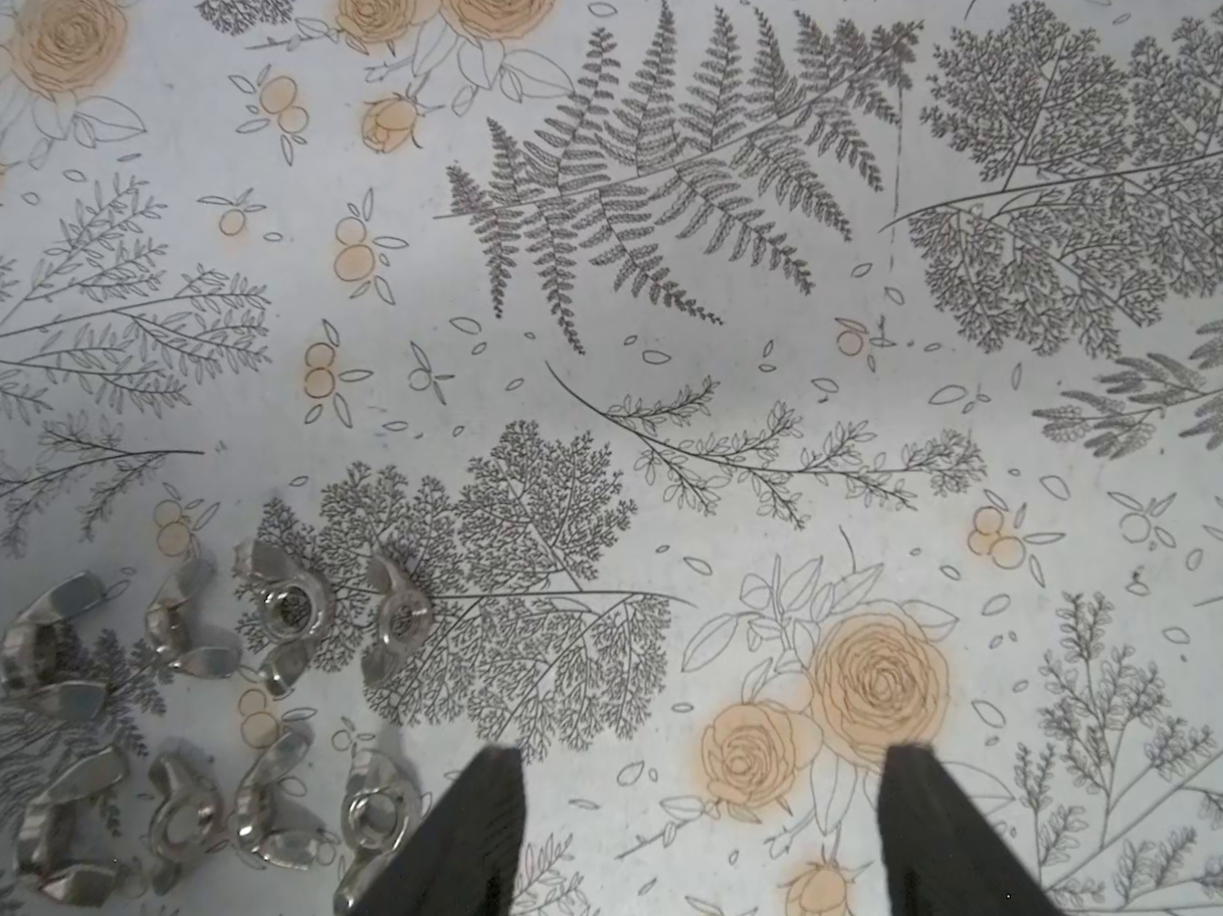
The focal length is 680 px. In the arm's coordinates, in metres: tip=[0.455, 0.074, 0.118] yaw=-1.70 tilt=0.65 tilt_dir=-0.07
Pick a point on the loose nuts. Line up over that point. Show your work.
Loose nuts: at (188, 631)
Where the gripper would land: (719, 662)
Offset right in the image ~ -0.157 m
Offset up in the image ~ 0.006 m
Image right, in the arm's axes = (cos(yaw), sin(yaw)) = (cos(-1.70), sin(-1.70)) = (-0.129, -0.992)
Image up, in the arm's axes = (-sin(yaw), cos(yaw)) = (0.992, -0.129)
Move = offset right * image right + offset up * image up = -0.157 * (-0.129, -0.992) + 0.006 * (0.992, -0.129) = (0.026, 0.155) m
Goal = tip + move = (0.455, 0.074) + (0.026, 0.155) = (0.481, 0.229) m
Distance to move = sqrt(0.026**2 + 0.155**2) = 0.157 m
Lined up before the move (within 0.02 m)? 0.157 >= 0.02, so no
